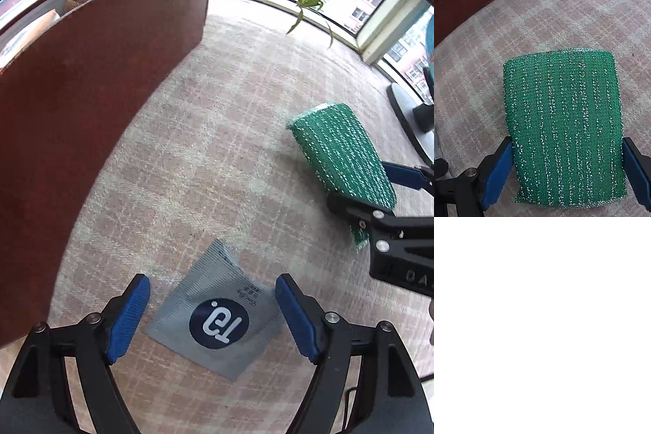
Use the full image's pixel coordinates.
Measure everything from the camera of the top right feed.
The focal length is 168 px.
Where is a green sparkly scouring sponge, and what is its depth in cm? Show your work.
Position in the image: (564, 126)
Edges: (509, 135), (622, 123)
Apparent span = √((622 - 509)² + (135 - 123)²) = 114 px
True span ≈ 7.3 cm
Depth = focal length · true span / apparent span = 168 · 7.3 / 114 = 10.8 cm
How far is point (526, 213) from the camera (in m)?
0.11
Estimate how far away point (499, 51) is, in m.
0.16
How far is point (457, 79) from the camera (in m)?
0.15
